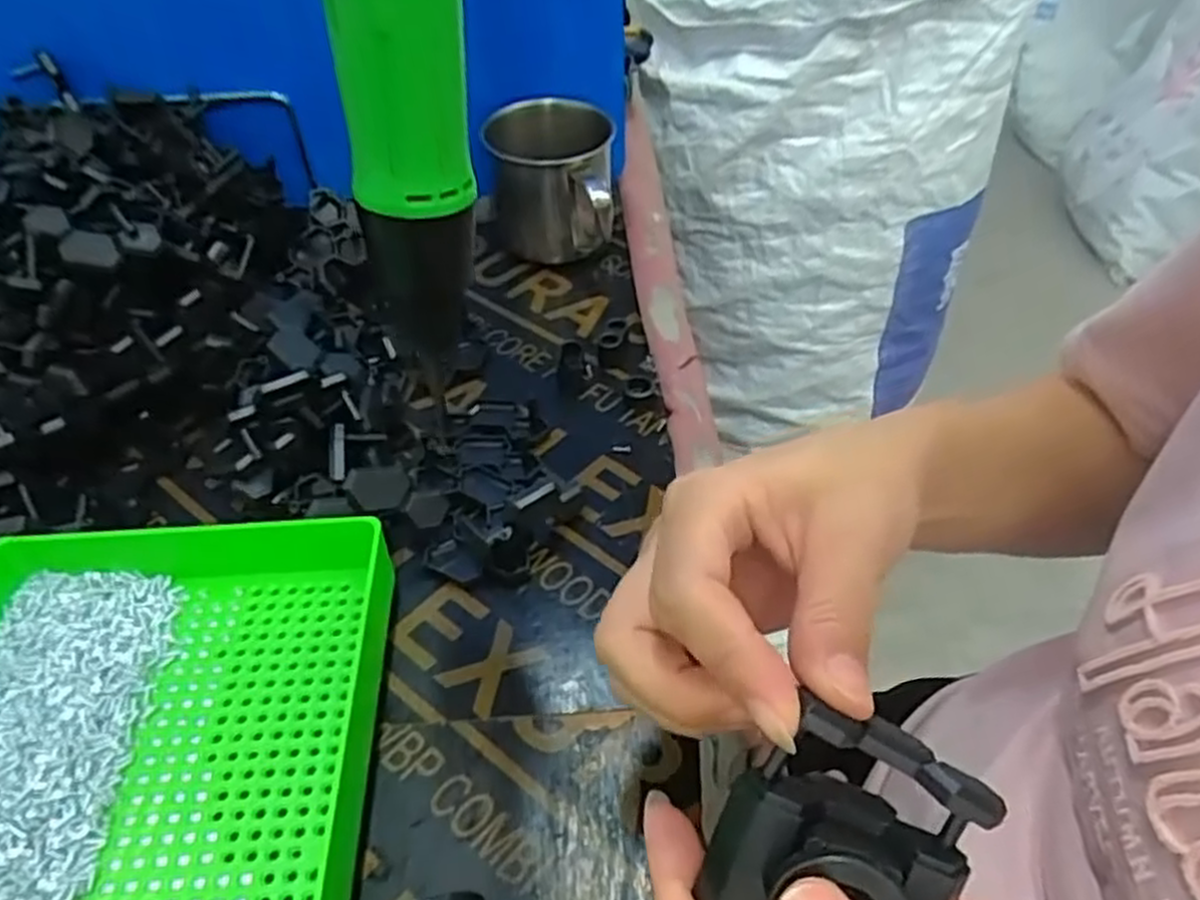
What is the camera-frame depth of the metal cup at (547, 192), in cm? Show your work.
Edge pixels: (547, 97), (547, 265)
Physical size parallel to the image plane ≈ 10.1 cm
Size in the image = 265 − 97 = 168 px
Focal length ≈ 790 px
Distance = focal length × physical size / size in the image = 790 × 10.1 / 168 = 47.5 cm
